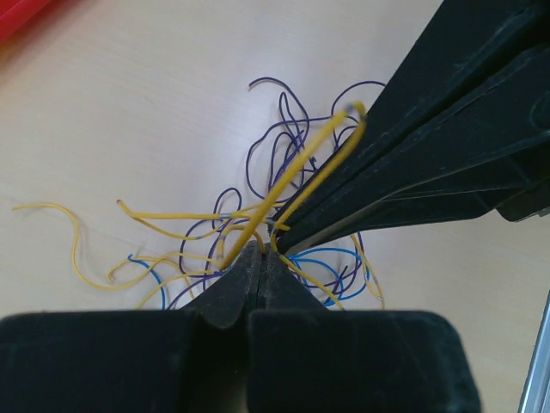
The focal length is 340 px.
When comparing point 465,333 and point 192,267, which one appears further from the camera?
point 465,333

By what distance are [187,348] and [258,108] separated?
0.874 ft

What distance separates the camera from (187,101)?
0.278 meters

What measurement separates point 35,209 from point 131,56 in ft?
0.472

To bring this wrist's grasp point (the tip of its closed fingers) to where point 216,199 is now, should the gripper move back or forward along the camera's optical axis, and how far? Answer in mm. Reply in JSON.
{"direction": "forward", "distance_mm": 124}

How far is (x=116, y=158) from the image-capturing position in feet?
0.877

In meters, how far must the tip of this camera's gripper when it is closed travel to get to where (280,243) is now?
0.040

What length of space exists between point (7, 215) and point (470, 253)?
1.246ft

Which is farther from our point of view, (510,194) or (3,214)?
(3,214)

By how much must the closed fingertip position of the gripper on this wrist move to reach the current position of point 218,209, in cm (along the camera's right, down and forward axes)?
(-4.2, -1.8, 12.3)

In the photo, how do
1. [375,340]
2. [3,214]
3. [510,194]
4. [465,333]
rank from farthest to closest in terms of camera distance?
[465,333], [3,214], [510,194], [375,340]

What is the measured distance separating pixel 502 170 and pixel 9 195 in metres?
0.315

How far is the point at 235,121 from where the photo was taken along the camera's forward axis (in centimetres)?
28.1

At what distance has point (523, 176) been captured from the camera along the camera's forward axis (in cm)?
10.0

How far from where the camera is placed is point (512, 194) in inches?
4.42

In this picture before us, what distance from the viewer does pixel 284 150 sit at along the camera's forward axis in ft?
0.928

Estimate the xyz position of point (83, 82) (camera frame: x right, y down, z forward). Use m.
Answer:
(-0.157, -0.104, 0.270)

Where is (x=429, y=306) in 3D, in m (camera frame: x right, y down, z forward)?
(0.129, 0.081, 0.285)

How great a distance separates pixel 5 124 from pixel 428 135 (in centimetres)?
31.1

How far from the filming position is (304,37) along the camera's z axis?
0.964 feet

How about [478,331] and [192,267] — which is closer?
[192,267]

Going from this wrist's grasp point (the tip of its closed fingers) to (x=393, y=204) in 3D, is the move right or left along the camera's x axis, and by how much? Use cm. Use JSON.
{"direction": "right", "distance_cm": 4.5}

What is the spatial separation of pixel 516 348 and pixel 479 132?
304mm

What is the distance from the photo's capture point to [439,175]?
8.0 cm

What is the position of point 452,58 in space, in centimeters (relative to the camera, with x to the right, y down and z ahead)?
(4.0, -3.5, 7.6)

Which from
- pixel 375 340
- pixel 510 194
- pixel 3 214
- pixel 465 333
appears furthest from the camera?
pixel 465 333

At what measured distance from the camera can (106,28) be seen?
275 mm
